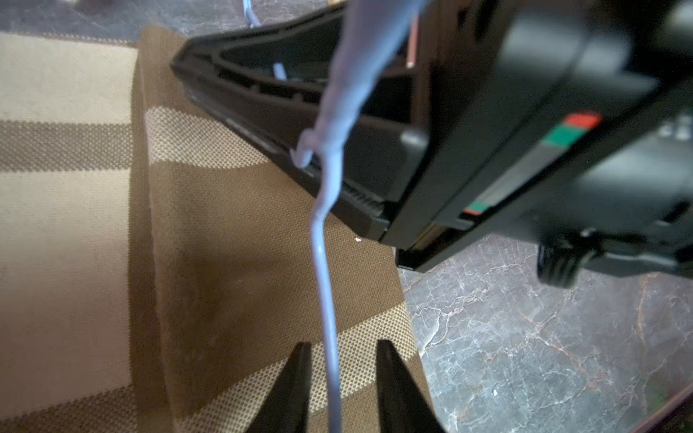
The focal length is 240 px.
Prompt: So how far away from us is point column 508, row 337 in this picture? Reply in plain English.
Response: Its depth is about 21.6 centimetres.

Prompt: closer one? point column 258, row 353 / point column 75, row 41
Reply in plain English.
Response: Point column 258, row 353 is the nearer one.

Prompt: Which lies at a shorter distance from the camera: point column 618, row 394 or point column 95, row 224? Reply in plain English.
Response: I'd say point column 95, row 224.

